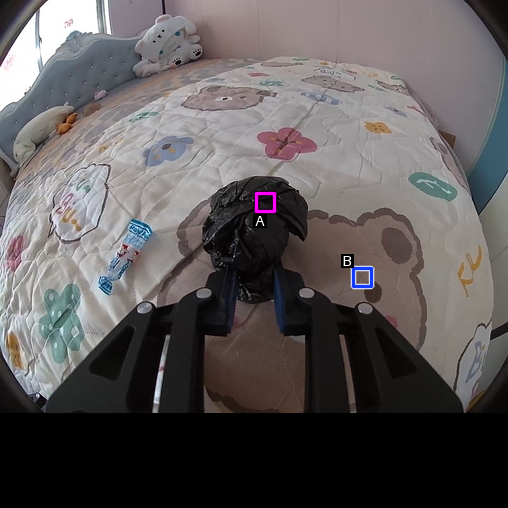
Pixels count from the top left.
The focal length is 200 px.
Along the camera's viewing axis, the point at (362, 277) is 12.8 cm out.
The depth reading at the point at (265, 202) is 12.0 cm.
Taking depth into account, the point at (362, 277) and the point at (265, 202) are 9.7 cm apart.
